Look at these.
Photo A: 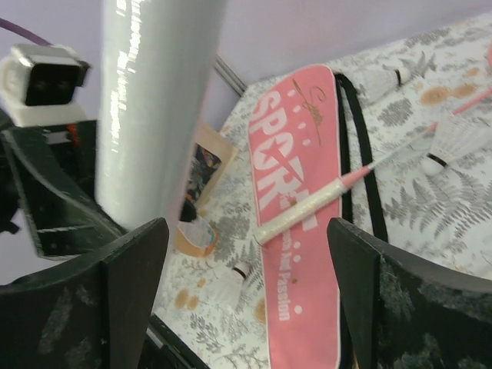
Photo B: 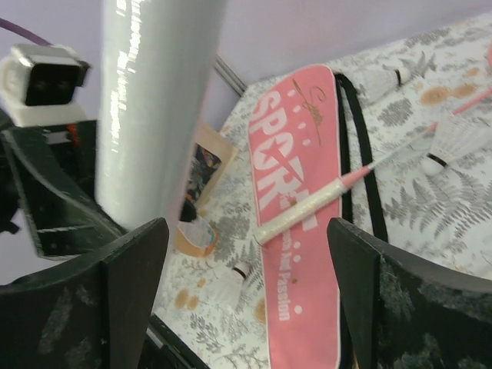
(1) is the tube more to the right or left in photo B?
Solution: left
